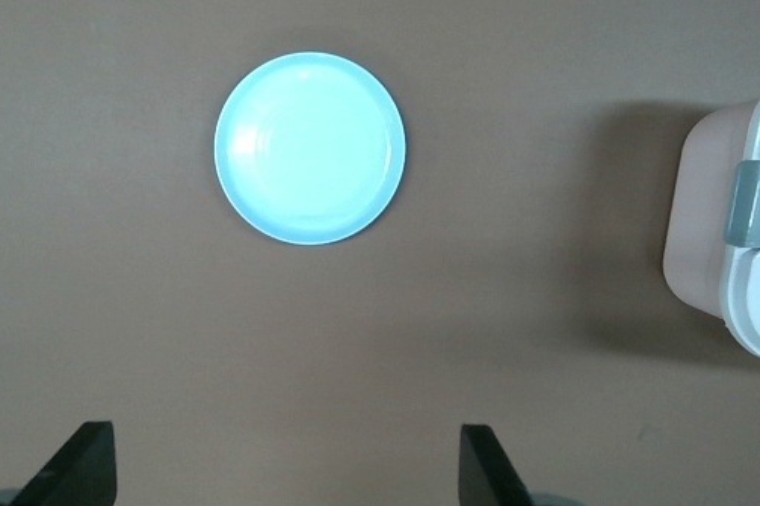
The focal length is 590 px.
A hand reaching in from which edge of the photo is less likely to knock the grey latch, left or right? left
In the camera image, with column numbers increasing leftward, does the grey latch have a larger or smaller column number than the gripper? smaller
